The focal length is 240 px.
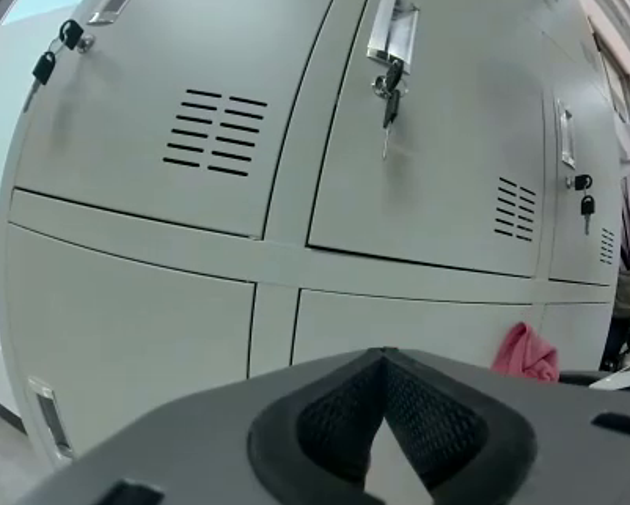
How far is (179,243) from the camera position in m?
0.165

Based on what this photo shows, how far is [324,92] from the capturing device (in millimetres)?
165

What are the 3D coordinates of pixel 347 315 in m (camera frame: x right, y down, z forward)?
(0.024, 0.048, 0.179)

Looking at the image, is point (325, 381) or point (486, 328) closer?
point (325, 381)

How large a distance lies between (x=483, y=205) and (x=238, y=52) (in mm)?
254

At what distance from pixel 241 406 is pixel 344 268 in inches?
4.71

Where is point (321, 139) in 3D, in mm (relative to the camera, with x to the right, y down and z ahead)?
(2, -84, 168)

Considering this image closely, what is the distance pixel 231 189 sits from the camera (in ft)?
0.544

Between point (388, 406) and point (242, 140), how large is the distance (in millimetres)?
186

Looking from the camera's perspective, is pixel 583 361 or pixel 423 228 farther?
pixel 583 361

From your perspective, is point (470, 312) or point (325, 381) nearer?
point (325, 381)

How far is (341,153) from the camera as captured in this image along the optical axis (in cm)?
16.9

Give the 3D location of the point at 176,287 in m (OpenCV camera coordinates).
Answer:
(-0.099, 0.025, 0.167)

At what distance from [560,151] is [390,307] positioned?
317 mm

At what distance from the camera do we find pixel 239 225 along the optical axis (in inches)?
6.61

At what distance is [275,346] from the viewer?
0.576 ft

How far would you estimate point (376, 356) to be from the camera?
0.100 metres

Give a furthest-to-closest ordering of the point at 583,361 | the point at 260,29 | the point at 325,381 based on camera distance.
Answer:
the point at 583,361 → the point at 260,29 → the point at 325,381

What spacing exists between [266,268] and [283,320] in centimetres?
4.0

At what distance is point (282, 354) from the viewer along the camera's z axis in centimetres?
17.6

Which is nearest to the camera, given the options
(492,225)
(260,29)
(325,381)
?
(325,381)

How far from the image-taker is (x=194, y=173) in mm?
163

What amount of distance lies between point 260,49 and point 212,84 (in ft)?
0.155
